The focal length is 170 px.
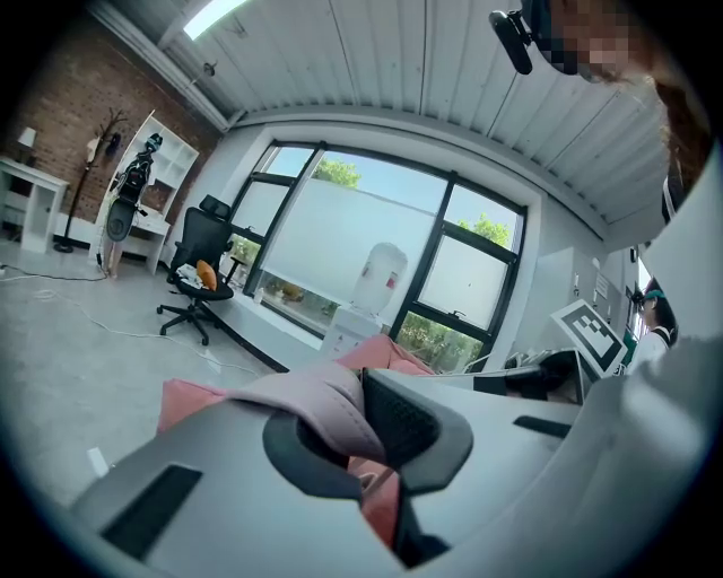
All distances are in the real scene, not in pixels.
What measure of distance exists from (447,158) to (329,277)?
1843 millimetres

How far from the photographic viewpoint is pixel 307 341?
1.513 meters

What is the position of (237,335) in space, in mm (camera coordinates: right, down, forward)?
(-1295, 518, 1551)

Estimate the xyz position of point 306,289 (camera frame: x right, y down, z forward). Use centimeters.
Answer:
(-60.6, 3.1, 187.1)

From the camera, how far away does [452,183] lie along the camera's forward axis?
1.626 meters

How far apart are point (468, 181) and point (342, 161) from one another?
1551mm

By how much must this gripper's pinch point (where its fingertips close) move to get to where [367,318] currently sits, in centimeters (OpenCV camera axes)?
(3.4, 14.9, 95.9)

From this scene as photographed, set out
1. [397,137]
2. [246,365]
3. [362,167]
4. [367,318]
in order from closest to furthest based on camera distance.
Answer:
[367,318] → [246,365] → [397,137] → [362,167]

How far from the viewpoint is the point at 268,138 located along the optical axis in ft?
6.501

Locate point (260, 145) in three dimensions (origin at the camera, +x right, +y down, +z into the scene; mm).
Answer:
(-1514, -2139, 1931)

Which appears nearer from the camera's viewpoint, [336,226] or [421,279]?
[421,279]

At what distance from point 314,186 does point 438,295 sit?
6.321ft

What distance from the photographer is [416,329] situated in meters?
1.639

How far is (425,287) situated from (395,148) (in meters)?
1.632

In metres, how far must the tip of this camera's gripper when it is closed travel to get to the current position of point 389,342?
0.545

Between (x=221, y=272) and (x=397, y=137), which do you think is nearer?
(x=397, y=137)

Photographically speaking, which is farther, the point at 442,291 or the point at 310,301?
the point at 310,301

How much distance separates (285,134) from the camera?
1948 mm

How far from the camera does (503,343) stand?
4.213 ft

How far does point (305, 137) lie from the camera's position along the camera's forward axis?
1.929 meters

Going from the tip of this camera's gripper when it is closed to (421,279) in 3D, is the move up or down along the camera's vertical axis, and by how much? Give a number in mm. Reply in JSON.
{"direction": "up", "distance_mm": 124}

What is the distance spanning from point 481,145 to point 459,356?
219.3 cm

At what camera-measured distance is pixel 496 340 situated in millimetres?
1407

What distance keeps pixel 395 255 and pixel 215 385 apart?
1.561 metres

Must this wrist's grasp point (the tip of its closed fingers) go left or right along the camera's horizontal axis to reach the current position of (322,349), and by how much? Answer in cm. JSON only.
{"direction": "left", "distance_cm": 25.5}

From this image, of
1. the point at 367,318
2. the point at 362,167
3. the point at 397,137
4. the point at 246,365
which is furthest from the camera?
the point at 362,167

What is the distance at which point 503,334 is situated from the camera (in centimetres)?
134.1
